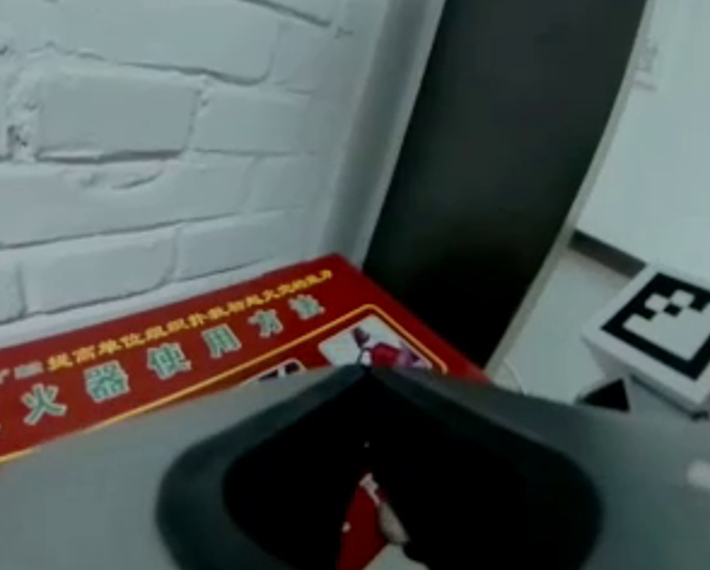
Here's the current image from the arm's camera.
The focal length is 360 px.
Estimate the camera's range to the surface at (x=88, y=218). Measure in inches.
about 8.7 in
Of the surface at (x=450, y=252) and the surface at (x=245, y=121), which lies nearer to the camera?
the surface at (x=245, y=121)
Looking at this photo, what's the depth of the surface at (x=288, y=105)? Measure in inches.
about 11.5 in
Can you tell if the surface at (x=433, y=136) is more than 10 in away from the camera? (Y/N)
Y
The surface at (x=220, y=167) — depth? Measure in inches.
about 11.1 in
